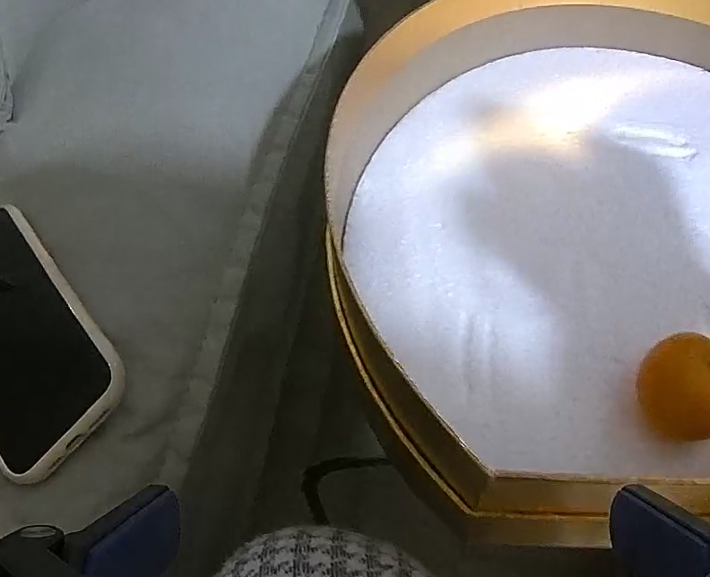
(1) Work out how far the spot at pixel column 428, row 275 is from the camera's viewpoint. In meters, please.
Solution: 0.313 m
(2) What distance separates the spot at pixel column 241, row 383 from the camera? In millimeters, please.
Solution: 330 mm
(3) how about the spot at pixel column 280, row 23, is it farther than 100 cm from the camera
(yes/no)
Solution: no
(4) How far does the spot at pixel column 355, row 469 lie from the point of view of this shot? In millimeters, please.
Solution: 319 mm
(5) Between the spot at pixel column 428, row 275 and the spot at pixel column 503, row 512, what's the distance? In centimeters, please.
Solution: 12.7 cm
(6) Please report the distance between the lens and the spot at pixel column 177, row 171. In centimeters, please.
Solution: 37.1 cm
